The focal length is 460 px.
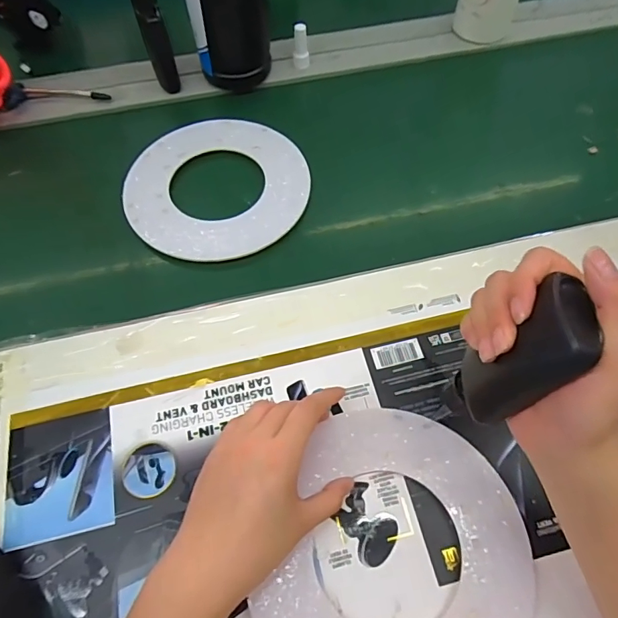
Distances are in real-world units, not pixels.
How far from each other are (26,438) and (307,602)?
252 millimetres

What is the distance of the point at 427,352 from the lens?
401 millimetres

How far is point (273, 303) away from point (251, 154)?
0.191m

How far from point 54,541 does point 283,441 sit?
19.3 cm

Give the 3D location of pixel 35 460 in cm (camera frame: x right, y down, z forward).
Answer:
(-21.4, 11.9, 36.3)

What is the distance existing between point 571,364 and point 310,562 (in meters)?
0.220

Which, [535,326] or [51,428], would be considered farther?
[51,428]

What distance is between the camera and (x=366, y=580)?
32.3 centimetres

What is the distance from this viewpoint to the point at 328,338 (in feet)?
1.344

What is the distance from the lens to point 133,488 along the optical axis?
0.353 m

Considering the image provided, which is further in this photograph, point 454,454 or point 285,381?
point 285,381

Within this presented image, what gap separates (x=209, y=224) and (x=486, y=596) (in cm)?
38.9

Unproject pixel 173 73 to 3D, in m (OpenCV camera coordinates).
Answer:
(-0.163, -0.284, 0.560)

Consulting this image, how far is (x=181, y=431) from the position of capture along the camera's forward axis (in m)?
0.374

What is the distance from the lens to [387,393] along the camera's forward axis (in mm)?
387

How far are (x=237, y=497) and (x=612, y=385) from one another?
211 millimetres

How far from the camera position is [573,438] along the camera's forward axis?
241 mm

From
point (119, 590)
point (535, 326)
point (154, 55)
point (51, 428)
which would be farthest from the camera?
point (154, 55)

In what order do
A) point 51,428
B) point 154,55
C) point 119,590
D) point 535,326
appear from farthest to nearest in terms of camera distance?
point 154,55 > point 51,428 > point 119,590 > point 535,326

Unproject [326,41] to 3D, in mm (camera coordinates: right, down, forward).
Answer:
(23, -344, 597)

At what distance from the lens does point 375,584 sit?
32.2cm

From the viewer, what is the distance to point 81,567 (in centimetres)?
32.9

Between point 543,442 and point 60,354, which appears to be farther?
point 60,354
